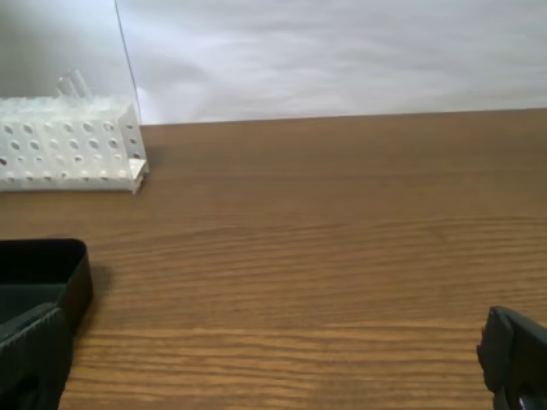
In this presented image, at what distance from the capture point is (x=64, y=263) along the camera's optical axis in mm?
341

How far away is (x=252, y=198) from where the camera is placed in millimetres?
452

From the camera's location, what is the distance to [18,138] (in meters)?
0.450

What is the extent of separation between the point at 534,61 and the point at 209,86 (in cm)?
44.9

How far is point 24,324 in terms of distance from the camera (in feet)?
0.286

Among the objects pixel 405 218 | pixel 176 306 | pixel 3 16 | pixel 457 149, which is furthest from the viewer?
pixel 3 16

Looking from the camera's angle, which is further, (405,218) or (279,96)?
(279,96)

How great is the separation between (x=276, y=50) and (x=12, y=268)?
0.413m

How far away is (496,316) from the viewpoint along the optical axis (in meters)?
0.092

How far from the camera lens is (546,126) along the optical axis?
55.9cm

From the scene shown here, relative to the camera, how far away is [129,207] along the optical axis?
450 mm

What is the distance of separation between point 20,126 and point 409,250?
40.7 cm

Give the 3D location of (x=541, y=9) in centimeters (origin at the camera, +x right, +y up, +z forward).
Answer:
(34.3, 25.0, 53.9)

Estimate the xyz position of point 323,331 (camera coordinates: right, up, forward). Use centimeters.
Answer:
(3.5, -8.9, 30.2)

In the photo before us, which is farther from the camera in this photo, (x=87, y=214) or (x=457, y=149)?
(x=457, y=149)

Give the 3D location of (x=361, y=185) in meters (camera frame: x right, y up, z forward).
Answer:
(0.095, 0.021, 0.463)

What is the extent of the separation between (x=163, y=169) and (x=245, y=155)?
0.333 ft

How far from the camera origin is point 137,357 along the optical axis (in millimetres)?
292

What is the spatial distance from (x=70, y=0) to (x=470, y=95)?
556 mm

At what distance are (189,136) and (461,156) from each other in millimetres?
355

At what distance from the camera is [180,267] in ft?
1.204

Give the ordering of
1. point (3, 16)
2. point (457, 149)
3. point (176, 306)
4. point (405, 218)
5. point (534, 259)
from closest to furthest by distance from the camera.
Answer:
1. point (176, 306)
2. point (534, 259)
3. point (405, 218)
4. point (457, 149)
5. point (3, 16)

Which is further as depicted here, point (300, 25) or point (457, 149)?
point (300, 25)
